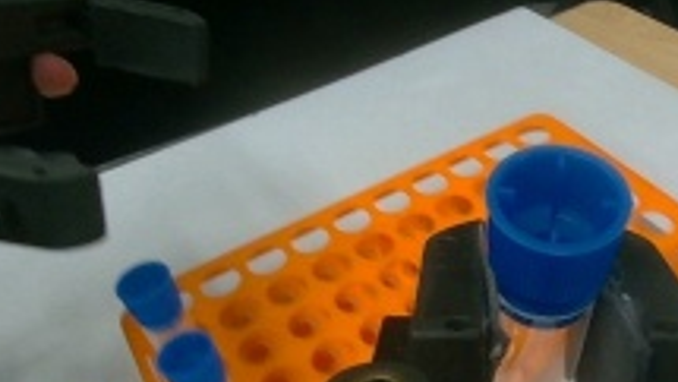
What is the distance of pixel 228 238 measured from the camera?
416 millimetres

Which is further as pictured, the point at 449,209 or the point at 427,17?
the point at 427,17

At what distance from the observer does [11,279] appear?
423 millimetres

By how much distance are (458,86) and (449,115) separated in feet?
0.122

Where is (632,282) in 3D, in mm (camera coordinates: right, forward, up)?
(35, 77, -11)

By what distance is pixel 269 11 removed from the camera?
1.238 meters

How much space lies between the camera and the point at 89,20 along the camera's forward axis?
0.263 m

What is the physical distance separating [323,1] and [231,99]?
0.240 m

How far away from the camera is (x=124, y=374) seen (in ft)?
1.154

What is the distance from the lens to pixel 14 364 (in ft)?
1.216

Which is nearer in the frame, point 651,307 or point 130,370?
point 651,307

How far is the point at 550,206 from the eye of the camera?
75 millimetres

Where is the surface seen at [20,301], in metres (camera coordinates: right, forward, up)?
(-0.170, 0.407, -0.062)

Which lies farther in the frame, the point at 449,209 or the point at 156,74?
the point at 449,209

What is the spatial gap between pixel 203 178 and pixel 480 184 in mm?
199

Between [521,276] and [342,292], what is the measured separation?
0.234 metres

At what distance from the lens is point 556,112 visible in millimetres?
460

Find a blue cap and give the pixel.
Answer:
[559,235]
